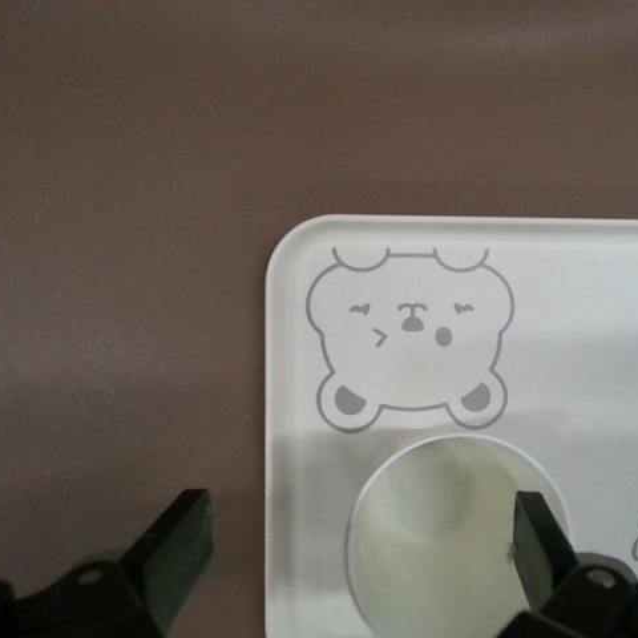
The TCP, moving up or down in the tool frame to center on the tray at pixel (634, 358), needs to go 3.6 cm up.
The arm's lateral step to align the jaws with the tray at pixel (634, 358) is 13.5 cm to the right.
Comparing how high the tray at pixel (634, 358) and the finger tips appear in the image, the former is higher.
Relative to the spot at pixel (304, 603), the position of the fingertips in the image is higher.
